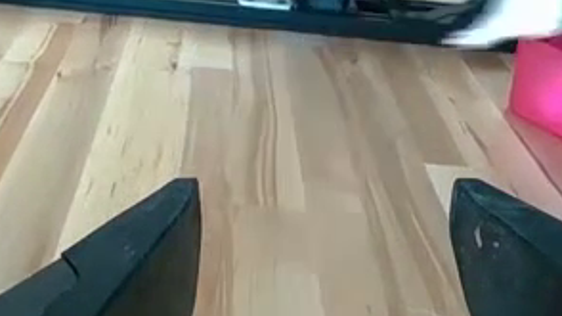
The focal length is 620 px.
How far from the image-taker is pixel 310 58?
21.22 inches

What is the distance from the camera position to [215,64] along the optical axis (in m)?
0.509

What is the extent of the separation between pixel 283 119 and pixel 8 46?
0.230 m

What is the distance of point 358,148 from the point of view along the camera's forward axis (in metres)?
0.433

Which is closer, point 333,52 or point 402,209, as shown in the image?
point 402,209

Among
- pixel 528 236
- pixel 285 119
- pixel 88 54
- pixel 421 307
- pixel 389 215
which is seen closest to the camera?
pixel 528 236

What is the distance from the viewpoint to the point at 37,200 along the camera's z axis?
346 millimetres

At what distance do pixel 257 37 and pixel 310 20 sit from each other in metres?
0.056

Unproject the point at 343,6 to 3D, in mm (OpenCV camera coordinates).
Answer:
(59, -145, 582)

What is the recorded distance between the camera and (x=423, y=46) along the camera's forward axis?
0.596 meters

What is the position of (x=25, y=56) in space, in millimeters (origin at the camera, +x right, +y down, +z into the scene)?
(-199, -79, 474)

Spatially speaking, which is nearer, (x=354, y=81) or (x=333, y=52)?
(x=354, y=81)

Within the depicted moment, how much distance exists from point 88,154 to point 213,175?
0.078 m

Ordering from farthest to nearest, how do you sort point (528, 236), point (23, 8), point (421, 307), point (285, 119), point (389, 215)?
1. point (23, 8)
2. point (285, 119)
3. point (389, 215)
4. point (421, 307)
5. point (528, 236)

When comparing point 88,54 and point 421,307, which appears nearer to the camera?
point 421,307

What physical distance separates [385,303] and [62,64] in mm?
307

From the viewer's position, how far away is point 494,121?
1.611 feet

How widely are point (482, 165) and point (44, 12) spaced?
15.48 inches

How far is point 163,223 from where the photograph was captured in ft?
0.279

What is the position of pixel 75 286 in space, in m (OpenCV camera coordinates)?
(-0.022, 0.014, 0.067)

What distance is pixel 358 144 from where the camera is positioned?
0.438 m

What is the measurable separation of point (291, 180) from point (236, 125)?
0.068 m

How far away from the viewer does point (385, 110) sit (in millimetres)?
482
